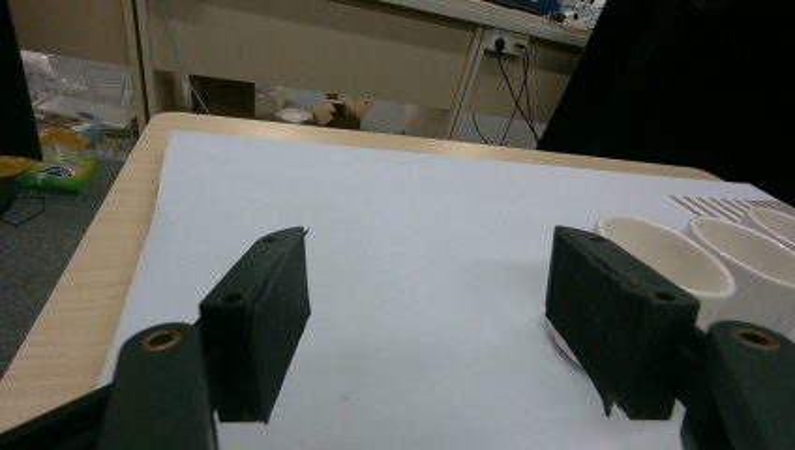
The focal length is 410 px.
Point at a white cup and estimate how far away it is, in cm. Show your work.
Position in the image: (679, 259)
Edges: (625, 216), (723, 306)
Apparent size = √((723 - 625)² + (306 - 216)²) = 133 px
True size ≈ 6.2 cm
Distance = focal length · true size / apparent size = 410 · 6.2 / 133 = 19.1 cm
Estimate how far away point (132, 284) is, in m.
0.203
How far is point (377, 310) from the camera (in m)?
0.223
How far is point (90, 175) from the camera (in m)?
1.354
